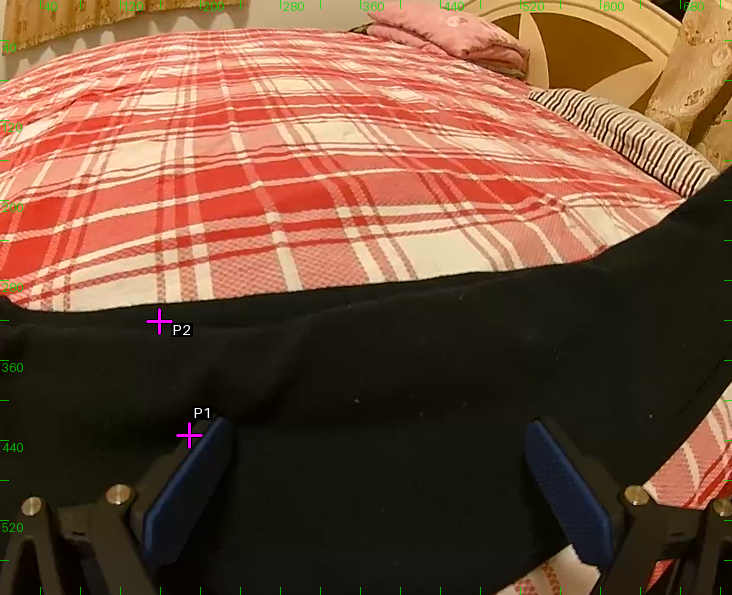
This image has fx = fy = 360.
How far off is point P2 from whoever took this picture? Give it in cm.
Approximately 12.1 centimeters.

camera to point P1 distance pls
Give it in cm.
Approximately 9.0 centimeters.

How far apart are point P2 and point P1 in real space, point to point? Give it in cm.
Approximately 5.1 centimeters.

